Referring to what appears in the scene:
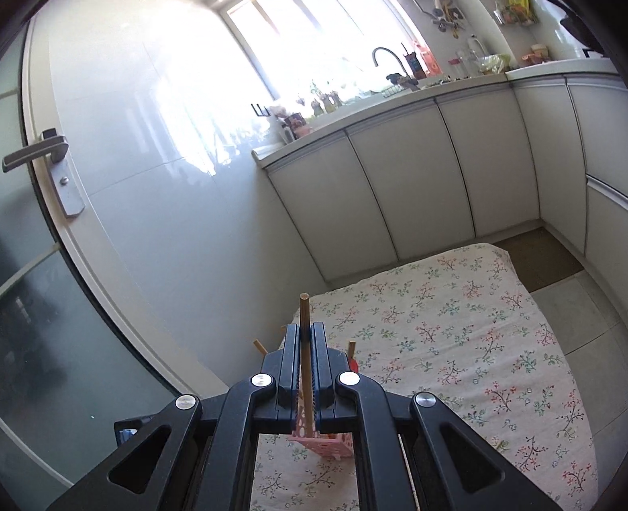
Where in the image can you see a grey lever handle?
[35, 155]

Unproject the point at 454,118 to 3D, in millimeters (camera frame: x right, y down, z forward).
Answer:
(570, -557, 765)

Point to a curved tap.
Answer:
(398, 60)

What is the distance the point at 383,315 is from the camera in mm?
554

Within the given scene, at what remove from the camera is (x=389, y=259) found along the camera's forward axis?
1150 millimetres

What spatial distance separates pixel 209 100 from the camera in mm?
834

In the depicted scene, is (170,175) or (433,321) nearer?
(433,321)

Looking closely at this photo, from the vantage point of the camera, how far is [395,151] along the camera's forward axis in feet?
2.962

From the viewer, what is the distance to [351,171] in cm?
99.3

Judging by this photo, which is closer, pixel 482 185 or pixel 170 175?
pixel 170 175

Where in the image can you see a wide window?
(312, 40)

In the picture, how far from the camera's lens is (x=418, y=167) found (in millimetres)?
910

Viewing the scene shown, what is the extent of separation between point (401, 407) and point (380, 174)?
1.012 meters

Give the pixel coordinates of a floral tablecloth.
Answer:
(453, 338)

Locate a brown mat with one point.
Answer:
(541, 257)

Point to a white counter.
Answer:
(345,117)

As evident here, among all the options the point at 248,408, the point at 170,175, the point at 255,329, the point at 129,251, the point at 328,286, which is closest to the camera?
the point at 248,408

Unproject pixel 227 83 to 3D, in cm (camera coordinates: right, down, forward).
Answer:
(-43.6, -89.9, 99.6)

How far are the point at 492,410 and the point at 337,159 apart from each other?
3.232ft

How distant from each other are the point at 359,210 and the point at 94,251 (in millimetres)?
985

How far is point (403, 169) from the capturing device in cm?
93.2

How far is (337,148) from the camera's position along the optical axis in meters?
0.956

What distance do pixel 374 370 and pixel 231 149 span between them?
3.001 feet
